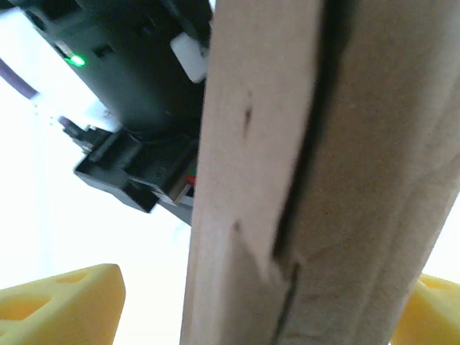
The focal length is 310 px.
- the cardboard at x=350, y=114 distance (gripper tips): 2.5 in
